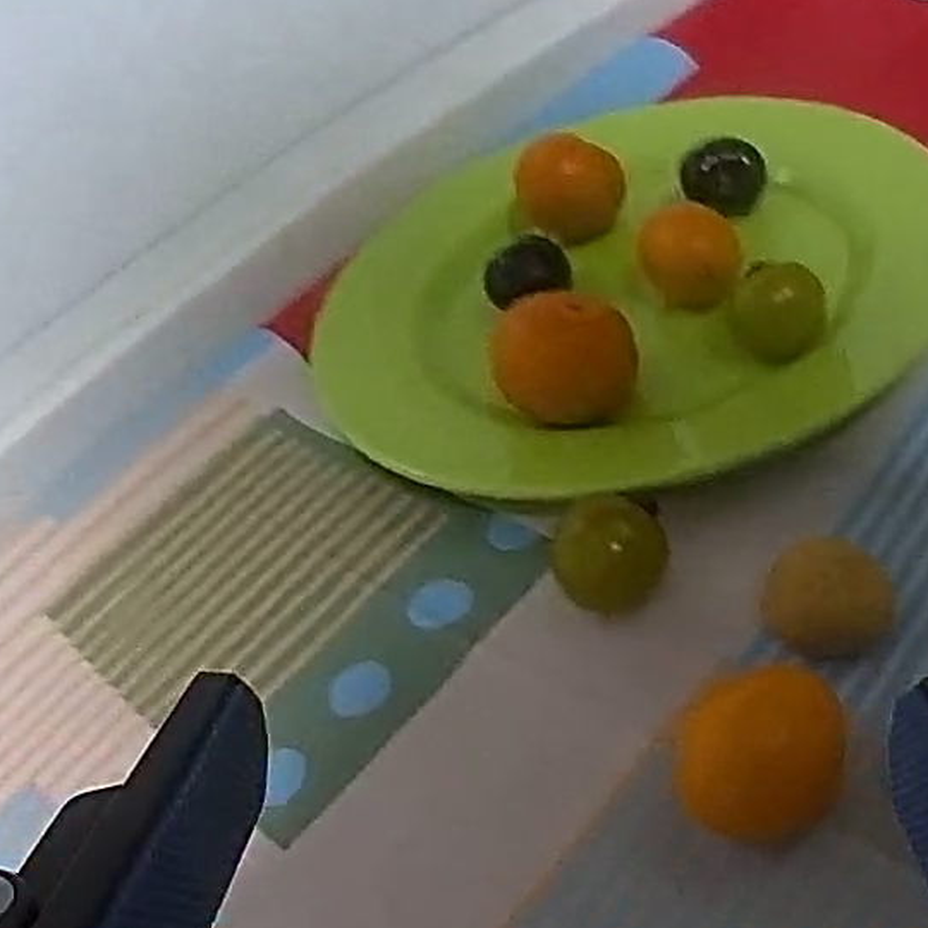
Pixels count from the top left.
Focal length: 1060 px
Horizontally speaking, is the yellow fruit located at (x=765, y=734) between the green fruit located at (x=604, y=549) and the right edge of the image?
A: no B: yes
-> B
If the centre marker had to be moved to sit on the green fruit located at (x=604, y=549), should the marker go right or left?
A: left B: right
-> B
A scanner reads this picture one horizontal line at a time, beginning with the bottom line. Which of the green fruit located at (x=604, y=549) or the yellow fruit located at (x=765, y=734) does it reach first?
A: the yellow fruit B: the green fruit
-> A
